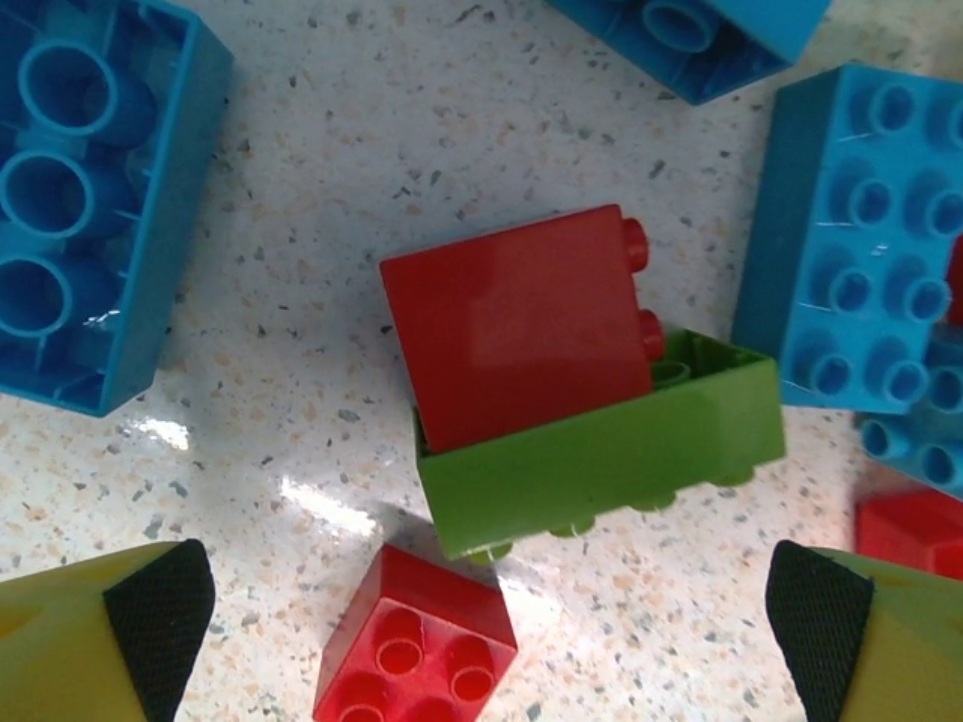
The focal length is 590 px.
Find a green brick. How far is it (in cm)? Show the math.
Pixel: (602, 452)
Edges: (426, 493), (779, 385)
Size in the image = sqrt((779 - 426)^2 + (493 - 385)^2) = 369 px
Real size: about 6.3 cm
Distance from the camera = focal length * real size / size in the image = 590 * 6.3 / 369 = 10.1 cm
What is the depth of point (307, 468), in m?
0.12
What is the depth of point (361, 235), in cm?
11.6
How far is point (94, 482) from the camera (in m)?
0.12
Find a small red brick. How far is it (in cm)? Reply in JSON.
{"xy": [414, 640], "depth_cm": 11.2}
